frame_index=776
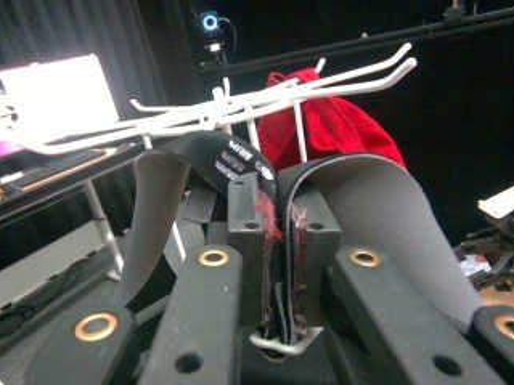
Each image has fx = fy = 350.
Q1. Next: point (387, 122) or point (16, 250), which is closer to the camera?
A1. point (387, 122)

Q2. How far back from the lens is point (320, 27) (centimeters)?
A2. approx. 133 cm

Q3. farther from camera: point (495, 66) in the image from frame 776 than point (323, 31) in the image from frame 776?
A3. no

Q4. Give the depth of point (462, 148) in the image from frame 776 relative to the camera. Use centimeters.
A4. approx. 127 cm

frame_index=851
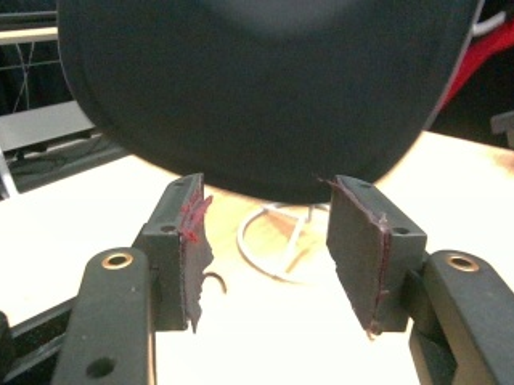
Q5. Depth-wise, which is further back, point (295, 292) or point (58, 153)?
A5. point (58, 153)

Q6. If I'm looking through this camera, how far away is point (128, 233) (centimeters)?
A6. approx. 38 cm

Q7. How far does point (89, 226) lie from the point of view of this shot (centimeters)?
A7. approx. 39 cm

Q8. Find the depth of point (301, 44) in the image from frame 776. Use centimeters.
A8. approx. 139 cm

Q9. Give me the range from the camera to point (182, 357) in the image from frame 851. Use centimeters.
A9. approx. 25 cm

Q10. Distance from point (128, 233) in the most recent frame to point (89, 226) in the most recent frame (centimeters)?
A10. approx. 5 cm

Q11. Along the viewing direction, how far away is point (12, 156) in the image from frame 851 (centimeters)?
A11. approx. 184 cm

